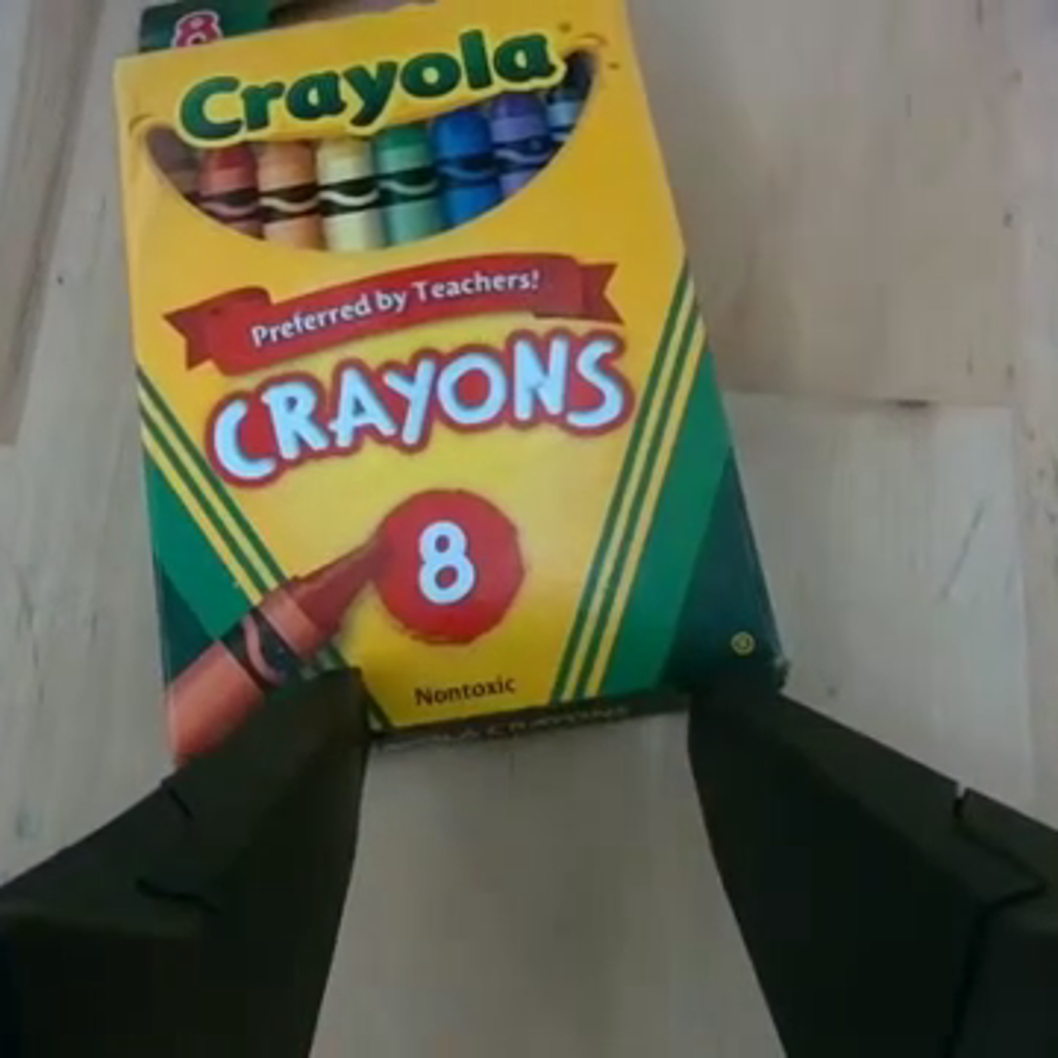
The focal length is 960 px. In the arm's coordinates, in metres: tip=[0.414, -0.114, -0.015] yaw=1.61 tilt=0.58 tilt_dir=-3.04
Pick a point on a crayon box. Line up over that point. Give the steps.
Crayon box: pixel (451, 512)
Where the gripper would land: (530, 702)
Offset right in the picture ~ -0.008 m
Offset up in the picture ~ 0.020 m
Picture right, in the arm's axes = (cos(yaw), sin(yaw)) = (cos(1.61), sin(1.61)) = (-0.039, 0.999)
Picture up, in the arm's axes = (-sin(yaw), cos(yaw)) = (-0.999, -0.039)
Move = offset right * picture right + offset up * picture up = -0.008 * (-0.039, 0.999) + 0.020 * (-0.999, -0.039) = (-0.020, -0.009) m
Goal = tip + move = (0.414, -0.114) + (-0.020, -0.009) = (0.394, -0.123) m
Length of the move = sqrt((-0.020)**2 + (-0.009)**2) = 0.022 m
Already lined up (within 0.02 m)? 0.022 >= 0.02, so no
